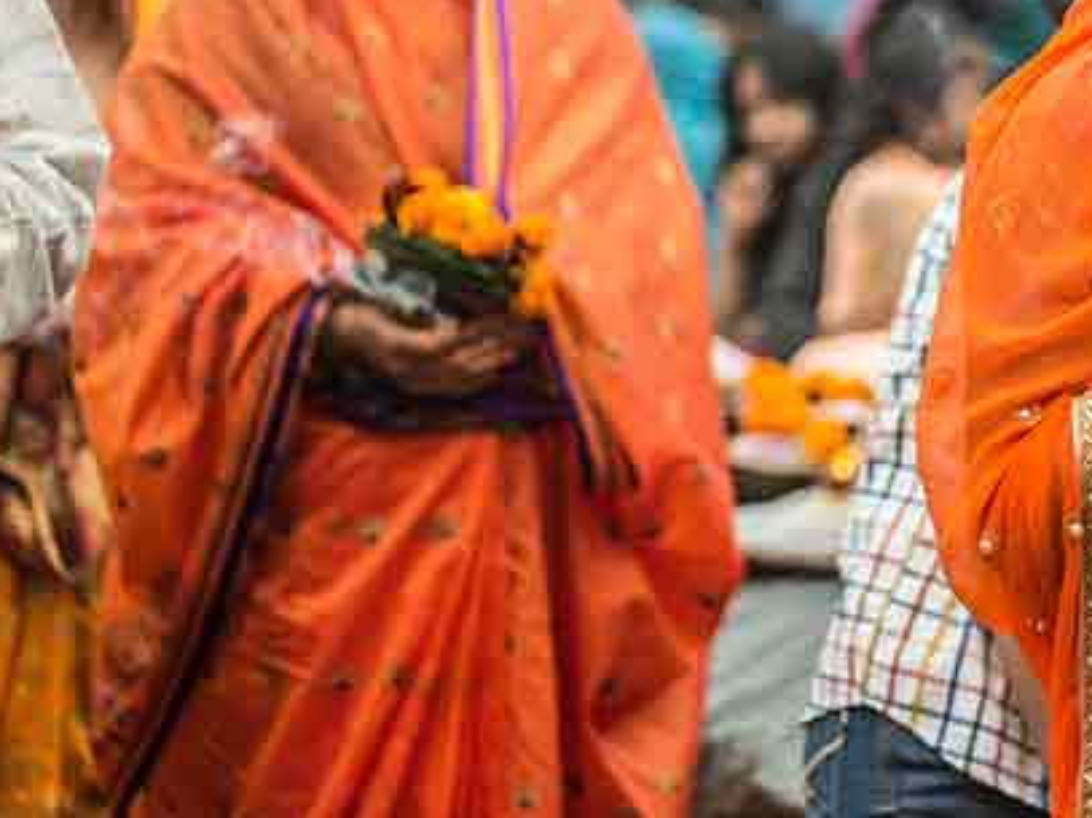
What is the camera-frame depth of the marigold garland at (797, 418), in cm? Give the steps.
Opposite edges: (737, 403), (864, 432)
Real size across the line of sight ≈ 26.7 cm
Size in the image = √((864 − 737)² + (432 − 403)²) = 130 px
Focal length ≈ 3960 px
Depth = focal length × real size / size in the image = 3960 × 26.7 / 130 = 813.3 cm
